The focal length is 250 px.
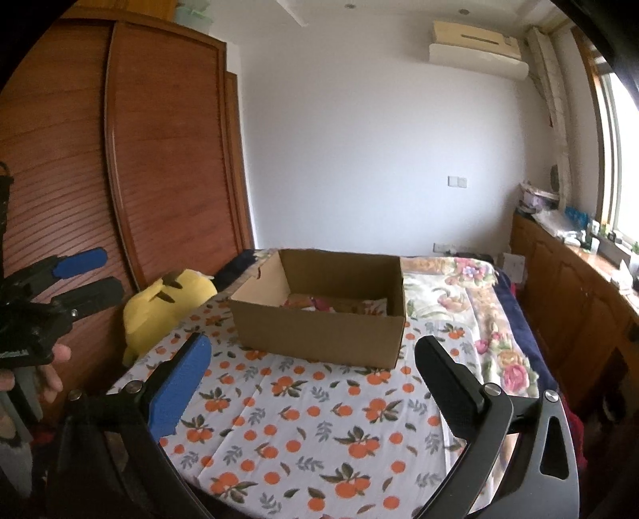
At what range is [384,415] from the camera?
0.316 meters

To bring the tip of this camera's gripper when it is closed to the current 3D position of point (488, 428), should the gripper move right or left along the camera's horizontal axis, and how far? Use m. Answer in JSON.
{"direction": "right", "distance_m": 0.049}

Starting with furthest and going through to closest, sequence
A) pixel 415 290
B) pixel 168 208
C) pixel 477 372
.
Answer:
pixel 415 290
pixel 168 208
pixel 477 372

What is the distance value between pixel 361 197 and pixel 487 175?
1.168 meters

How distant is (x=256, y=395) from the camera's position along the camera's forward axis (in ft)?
1.205

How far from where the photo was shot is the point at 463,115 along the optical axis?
1458 mm

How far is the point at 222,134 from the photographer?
3.716 feet

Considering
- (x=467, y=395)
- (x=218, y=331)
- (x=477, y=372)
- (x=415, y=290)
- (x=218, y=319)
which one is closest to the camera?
(x=467, y=395)

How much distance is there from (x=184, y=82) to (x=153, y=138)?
1.150ft

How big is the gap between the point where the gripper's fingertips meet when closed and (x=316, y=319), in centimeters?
25.9

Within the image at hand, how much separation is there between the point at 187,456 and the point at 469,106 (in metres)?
2.452

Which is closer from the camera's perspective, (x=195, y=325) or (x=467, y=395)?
(x=467, y=395)

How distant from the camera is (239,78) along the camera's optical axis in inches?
73.96

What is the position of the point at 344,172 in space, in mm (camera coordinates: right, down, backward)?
(271, -800, -2028)

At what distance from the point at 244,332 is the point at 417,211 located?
1919 mm

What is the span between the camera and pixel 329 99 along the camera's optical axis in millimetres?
1770

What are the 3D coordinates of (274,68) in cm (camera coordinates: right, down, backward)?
(-35.7, -184.7, -175.3)

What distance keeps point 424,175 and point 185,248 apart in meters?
1.836

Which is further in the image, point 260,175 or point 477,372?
point 260,175

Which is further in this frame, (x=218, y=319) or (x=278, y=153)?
(x=278, y=153)

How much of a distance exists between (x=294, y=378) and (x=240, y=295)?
0.187 meters

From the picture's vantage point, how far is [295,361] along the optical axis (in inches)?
17.34

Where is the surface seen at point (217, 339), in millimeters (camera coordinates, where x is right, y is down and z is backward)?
(-211, 166, -499)

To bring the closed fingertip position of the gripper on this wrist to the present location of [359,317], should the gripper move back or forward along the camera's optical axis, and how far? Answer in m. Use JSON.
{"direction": "forward", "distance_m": 0.232}

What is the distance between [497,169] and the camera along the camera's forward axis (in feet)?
5.033

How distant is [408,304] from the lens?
1001 millimetres

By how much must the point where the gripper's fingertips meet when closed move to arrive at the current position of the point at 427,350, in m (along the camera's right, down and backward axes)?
(0.049, 0.001, 0.034)
